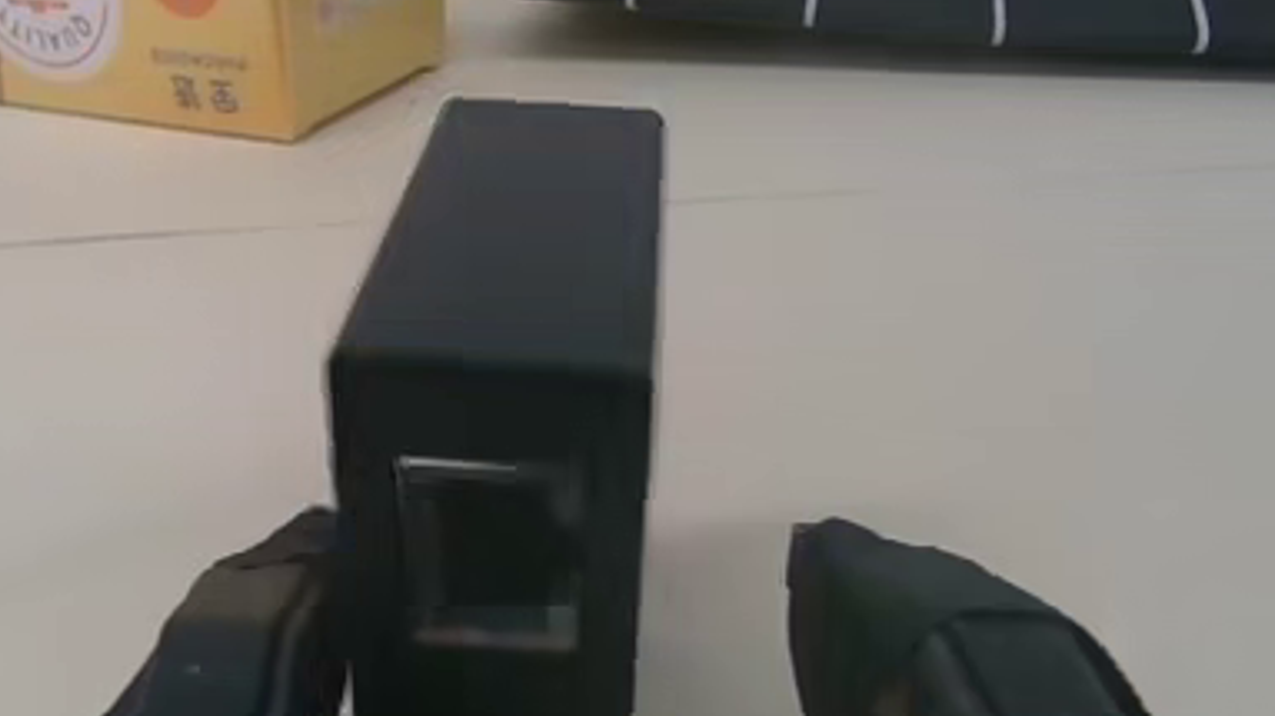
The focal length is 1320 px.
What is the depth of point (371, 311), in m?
0.082
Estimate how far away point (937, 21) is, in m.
0.295
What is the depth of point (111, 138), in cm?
29.3
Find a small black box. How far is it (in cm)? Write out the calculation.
Location: (497, 348)
Edge pixels: (342, 534), (641, 550)
Size in the image = sqrt((641 - 342)^2 + (550 - 534)^2) = 299 px
Physical size ≈ 1.9 cm
Depth = focal length * physical size / size in the image = 1320 * 1.9 / 299 = 8.4 cm
